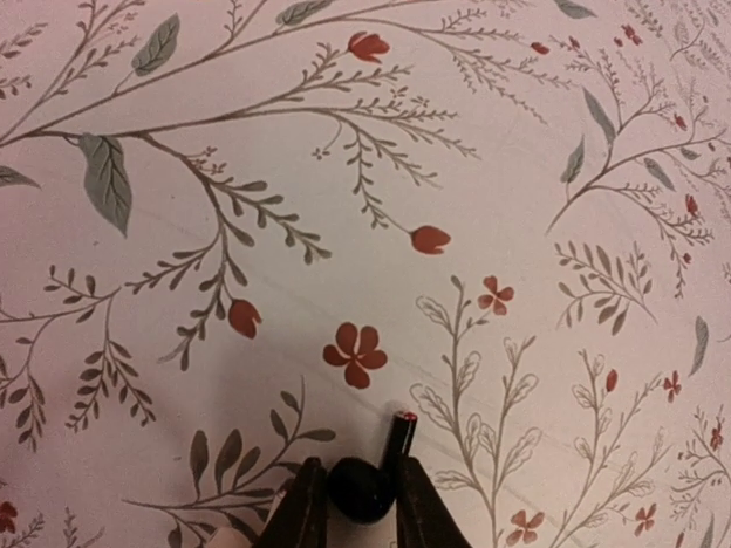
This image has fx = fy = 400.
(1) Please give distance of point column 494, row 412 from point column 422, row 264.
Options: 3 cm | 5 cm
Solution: 5 cm
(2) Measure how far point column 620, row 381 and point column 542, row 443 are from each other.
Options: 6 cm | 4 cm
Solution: 4 cm
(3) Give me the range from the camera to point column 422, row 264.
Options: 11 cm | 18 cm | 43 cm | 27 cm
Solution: 11 cm
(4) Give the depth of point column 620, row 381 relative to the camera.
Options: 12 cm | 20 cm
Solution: 12 cm
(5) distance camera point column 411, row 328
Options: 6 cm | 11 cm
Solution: 11 cm
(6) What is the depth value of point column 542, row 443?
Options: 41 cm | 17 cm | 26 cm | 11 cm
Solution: 11 cm
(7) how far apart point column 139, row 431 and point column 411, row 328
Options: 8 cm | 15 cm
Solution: 8 cm
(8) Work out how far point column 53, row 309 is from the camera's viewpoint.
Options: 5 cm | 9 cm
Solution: 9 cm
